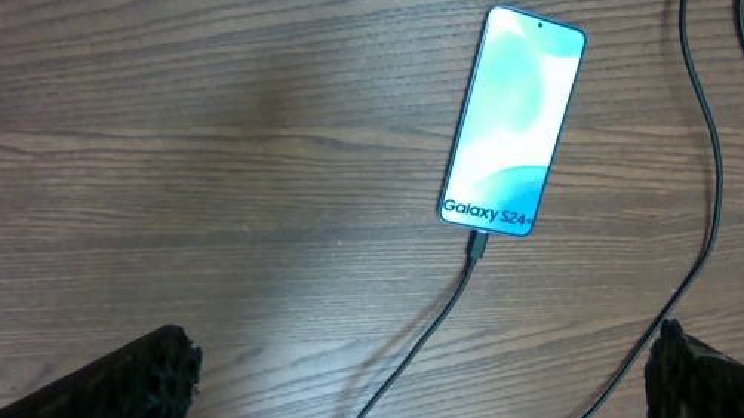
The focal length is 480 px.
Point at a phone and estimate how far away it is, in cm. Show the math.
Position in the image: (531, 55)
Opposite edges: (485, 230), (540, 16)
Span in pixels = √((540 − 485)² + (230 − 16)²) = 221 px
Actual span ≈ 15.8 cm
Distance = focal length × actual span / span in pixels = 480 × 15.8 / 221 = 34.3 cm
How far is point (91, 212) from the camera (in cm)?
32.1
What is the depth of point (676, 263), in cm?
41.0
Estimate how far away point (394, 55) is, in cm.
33.3
